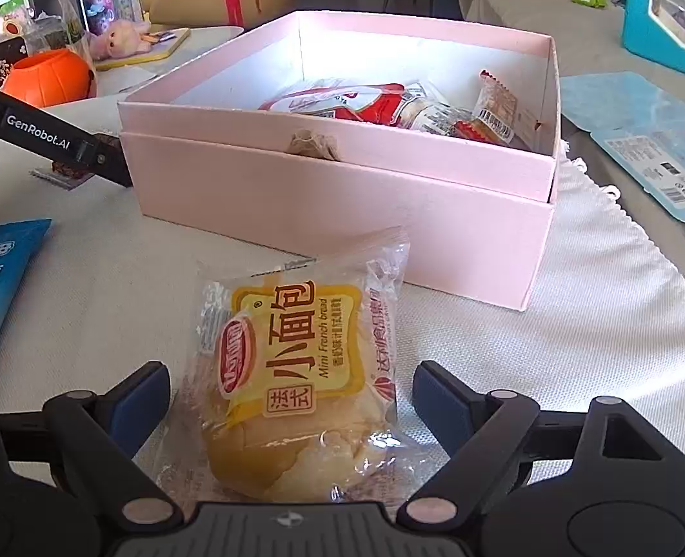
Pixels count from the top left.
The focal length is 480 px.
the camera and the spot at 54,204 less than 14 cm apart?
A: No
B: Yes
A
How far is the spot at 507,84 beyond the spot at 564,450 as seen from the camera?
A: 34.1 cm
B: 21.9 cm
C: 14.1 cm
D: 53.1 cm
B
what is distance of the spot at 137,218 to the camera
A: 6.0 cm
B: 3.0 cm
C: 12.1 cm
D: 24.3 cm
D
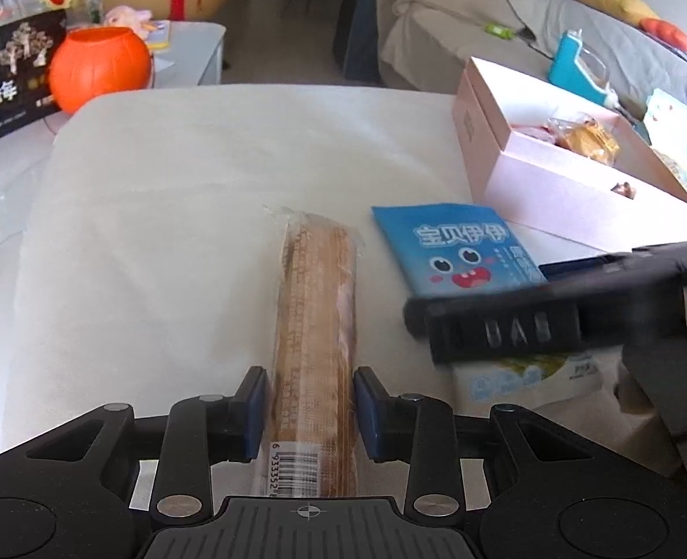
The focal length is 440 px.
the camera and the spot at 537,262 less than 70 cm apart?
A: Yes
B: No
A
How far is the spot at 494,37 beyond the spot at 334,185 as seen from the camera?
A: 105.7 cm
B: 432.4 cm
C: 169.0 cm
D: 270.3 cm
A
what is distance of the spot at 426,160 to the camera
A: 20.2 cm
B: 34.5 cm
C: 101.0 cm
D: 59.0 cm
B
